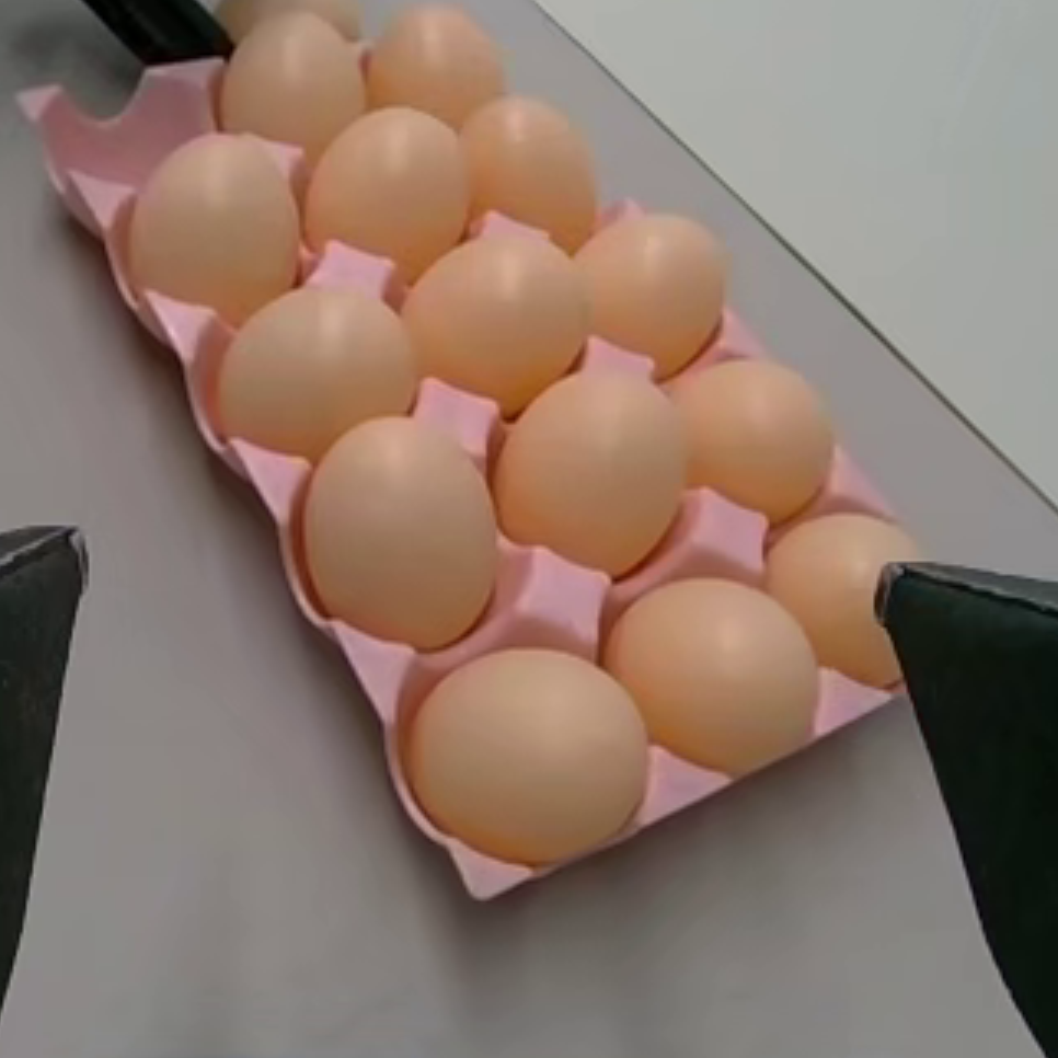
The tan egg near (524, 757) is approximately 4.3 centimeters in width.
Along the camera's viewing axis, the tan egg near (524, 757) is 22.8 centimeters out.
